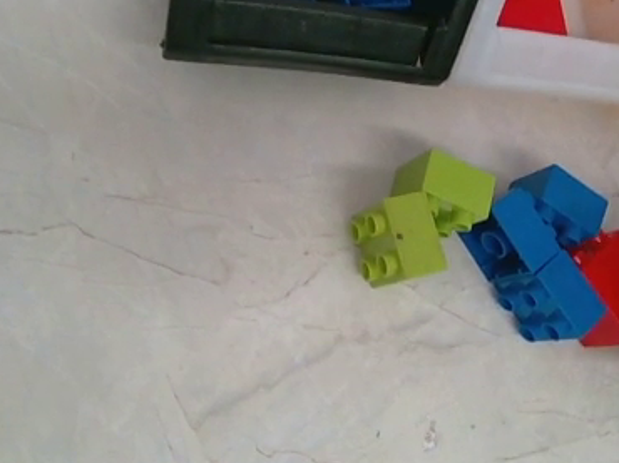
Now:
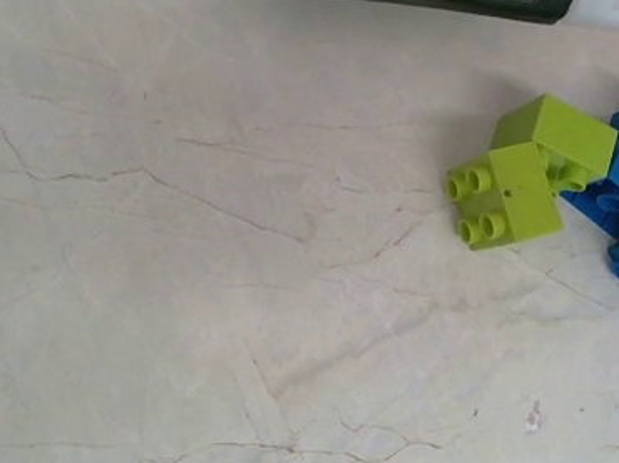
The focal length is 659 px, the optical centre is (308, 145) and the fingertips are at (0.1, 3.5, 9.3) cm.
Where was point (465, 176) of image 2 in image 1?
[365, 221]
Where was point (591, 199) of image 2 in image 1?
[476, 238]
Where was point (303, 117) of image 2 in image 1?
[219, 172]
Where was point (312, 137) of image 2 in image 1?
[227, 190]
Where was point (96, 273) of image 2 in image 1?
[27, 320]
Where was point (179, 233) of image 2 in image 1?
[105, 281]
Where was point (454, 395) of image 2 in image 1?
[358, 419]
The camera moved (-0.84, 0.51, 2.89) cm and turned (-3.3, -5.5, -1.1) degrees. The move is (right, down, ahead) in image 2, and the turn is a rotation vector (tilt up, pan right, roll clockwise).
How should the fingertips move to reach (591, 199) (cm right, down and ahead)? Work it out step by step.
In image 1: (476, 238)
Lens distortion: small
With the camera's turn undone = (476, 238) rotated by (3.3, 5.5, 1.1) degrees = (542, 206)
Parallax in x = 542 - 591 = -49 px
Pixels from centre = 542 - 308 = 234 px
Depth = (focal length · move right - pixels from centre · move ahead) / parallax = (659 · (-0.84) - 234 · 2.89) / (-49) = (-553.56 - 676.26) / (-49) = -1229.82 / (-49) = 25.1 cm
Right of the camera = (x - centre x) · depth / focal length = (591 - 308) · 25.1 / 659 = 10.8 cm
Down from the camera = (y - centre y) · depth / focal length = (199 - 145) · 25.1 / 659 = 2.1 cm
Offset = (right, down, depth) - fingertips = (10.8, 2.1, 25.1) - (0.1, 3.5, 9.3) = (10.7, -1.4, 15.8) cm
Would the fingertips close on that exact spot? no
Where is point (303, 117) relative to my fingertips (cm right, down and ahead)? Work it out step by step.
In image 1: (219, 172)
Lens distortion: small
With the camera's turn undone = (219, 172) rotated by (3.3, 5.5, 1.1) degrees = (283, 133)
Parallax in x = 283 - 303 = -20 px
Pixels from centre = 283 - 308 = -25 px
Depth = (focal length · move right - pixels from centre · move ahead) / parallax = (659 · (-0.84) - (-25) · 2.89) / (-20) = (-553.56 - (-72.25)) / (-20) = -481.31 / (-20) = 24.1 cm
Right of the camera = (x - centre x) · depth / focal length = (303 - 308) · 24.1 / 659 = -0.2 cm
Down from the camera = (y - centre y) · depth / focal length = (117 - 145) · 24.1 / 659 = -1.0 cm
Offset = (right, down, depth) - fingertips = (-0.2, -1.0, 24.1) - (0.1, 3.5, 9.3) = (-0.3, -4.5, 14.8) cm
Would the fingertips close on that exact spot? no
